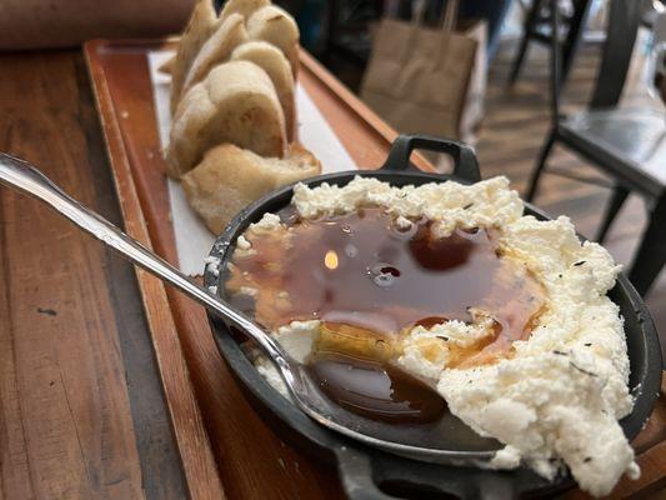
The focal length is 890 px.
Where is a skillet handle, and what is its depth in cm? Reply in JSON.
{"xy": [437, 146], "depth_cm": 37.6}
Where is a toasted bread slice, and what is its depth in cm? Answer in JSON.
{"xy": [240, 180], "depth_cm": 38.3}
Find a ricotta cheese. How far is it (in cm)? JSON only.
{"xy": [540, 369], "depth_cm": 26.0}
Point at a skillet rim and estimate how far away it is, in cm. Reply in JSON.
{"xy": [335, 440], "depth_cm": 26.0}
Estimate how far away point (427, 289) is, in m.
0.308
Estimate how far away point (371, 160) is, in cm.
44.1
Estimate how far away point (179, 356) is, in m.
0.313
